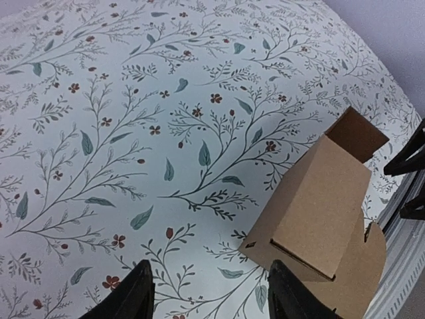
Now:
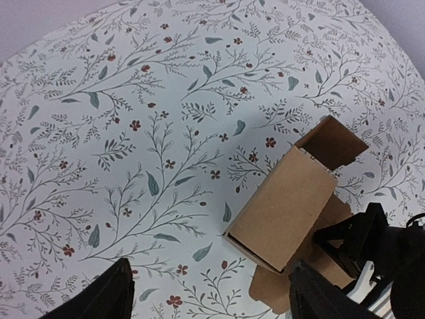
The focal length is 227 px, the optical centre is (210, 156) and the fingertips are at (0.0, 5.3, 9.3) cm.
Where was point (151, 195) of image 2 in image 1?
[84, 154]
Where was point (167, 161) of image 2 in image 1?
[103, 119]
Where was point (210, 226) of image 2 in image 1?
[150, 187]
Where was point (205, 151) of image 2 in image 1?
[144, 108]
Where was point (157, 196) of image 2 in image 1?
[91, 155]
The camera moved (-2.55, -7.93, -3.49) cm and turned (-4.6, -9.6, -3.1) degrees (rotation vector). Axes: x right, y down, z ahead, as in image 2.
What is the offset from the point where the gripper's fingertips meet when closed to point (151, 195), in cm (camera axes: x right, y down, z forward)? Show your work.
Match in image 1: (84, 154)
Lens distortion: large, but it mostly cancels out here
Without the rotation = (84, 154) rotated by (4.6, 9.6, 3.1) degrees = (130, 131)
Disparity in y = 131 - 195 = -64 px
Pixels from centre = 131 - 156 = -25 px
Depth = (focal length * move down - pixels from centre * move ahead) / disparity = (227 * (-7.93) - (-25) * (-3.49)) / (-64) = (-1800.11 - 87.25) / (-64) = -1887.36 / (-64) = 29.5 cm
Right of the camera ≈ -7.9 cm
Down from the camera ≈ 5.2 cm
Offset = (right, down, depth) - fingertips = (-7.9, 5.2, 29.5) - (0.0, 5.3, 9.3) = (-7.9, -0.1, 20.2) cm
Between the fingers? no
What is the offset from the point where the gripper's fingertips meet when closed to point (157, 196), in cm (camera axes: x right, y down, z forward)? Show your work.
Match in image 1: (91, 155)
Lens distortion: large, but it mostly cancels out here
Without the rotation = (91, 155) rotated by (4.6, 9.6, 3.1) degrees = (136, 132)
Disparity in y = 132 - 196 = -64 px
Pixels from centre = 132 - 156 = -24 px
Depth = (focal length * move down - pixels from centre * move ahead) / disparity = (227 * (-7.93) - (-24) * (-3.49)) / (-64) = (-1800.11 - 83.76) / (-64) = -1883.87 / (-64) = 29.4 cm
Right of the camera ≈ -7.1 cm
Down from the camera ≈ 5.4 cm
Offset = (right, down, depth) - fingertips = (-7.1, 5.4, 29.4) - (0.0, 5.3, 9.3) = (-7.1, 0.1, 20.1) cm
Between the fingers? no
